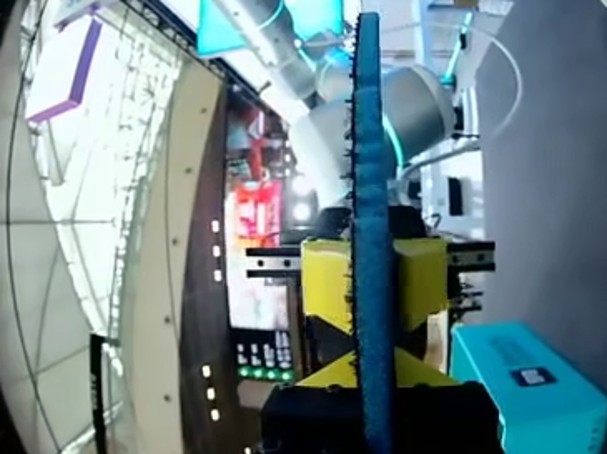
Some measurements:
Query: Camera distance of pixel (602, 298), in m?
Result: Estimated at 0.294 m.
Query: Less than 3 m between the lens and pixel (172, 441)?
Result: no
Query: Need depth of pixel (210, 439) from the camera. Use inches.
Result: It's 231.7 in away.
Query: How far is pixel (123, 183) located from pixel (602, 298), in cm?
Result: approx 594.9 cm
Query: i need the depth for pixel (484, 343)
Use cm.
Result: Estimated at 50.9 cm.
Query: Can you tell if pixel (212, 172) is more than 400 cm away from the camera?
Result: yes
